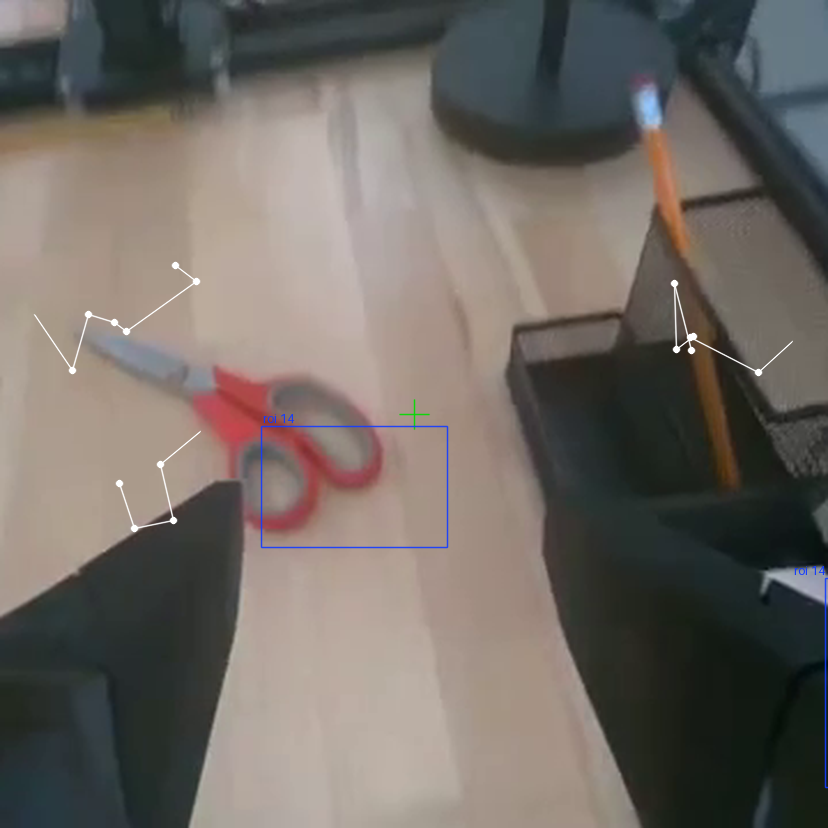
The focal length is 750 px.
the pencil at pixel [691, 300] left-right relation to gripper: right
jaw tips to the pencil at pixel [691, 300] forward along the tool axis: 18.8 cm
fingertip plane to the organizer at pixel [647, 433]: 21.4 cm
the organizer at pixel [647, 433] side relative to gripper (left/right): right
